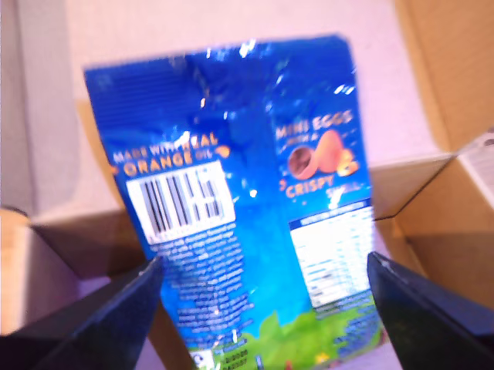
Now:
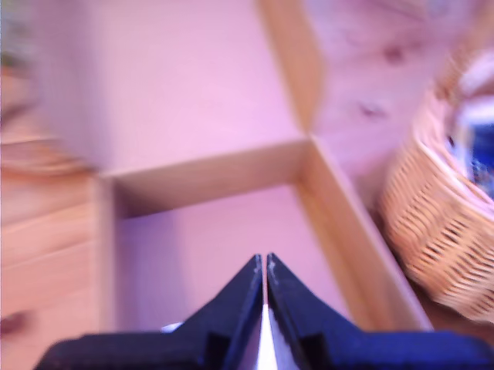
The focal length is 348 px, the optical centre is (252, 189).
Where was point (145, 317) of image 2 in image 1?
out of view
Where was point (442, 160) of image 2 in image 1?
out of view
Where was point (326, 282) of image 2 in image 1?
out of view
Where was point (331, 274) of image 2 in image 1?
out of view
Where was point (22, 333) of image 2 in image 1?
out of view
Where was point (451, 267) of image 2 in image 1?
out of view
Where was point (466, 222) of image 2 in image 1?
out of view
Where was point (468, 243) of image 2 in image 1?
out of view
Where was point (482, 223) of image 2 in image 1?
out of view
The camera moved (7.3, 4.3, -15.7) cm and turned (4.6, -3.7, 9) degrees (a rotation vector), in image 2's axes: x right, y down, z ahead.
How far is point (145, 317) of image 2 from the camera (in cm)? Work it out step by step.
Same point in image 1: out of view, so can't triangulate
Estimated depth ~ 27.4 cm
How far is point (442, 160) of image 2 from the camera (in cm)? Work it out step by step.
Same point in image 1: out of view, so can't triangulate
Estimated depth ~ 21.3 cm
